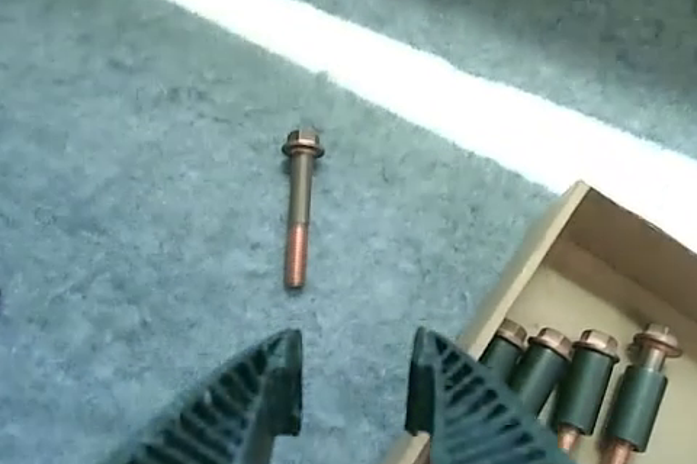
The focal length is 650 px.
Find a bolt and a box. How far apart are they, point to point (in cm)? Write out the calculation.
Bolt: at (299, 206), depth ≈ 30.1 cm
Box: at (686, 279), depth ≈ 28.7 cm
Offset in the image plane ≈ 17.3 cm
Depth offset = 30.1 - 28.7 = 1.4 cm
Straight-line distance = √(offset in the image plane² + depth offset²) = √(17.3² + 1.4²) = 17.4 cm
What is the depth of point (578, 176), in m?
0.330
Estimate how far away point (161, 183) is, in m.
0.309
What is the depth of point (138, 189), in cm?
30.7
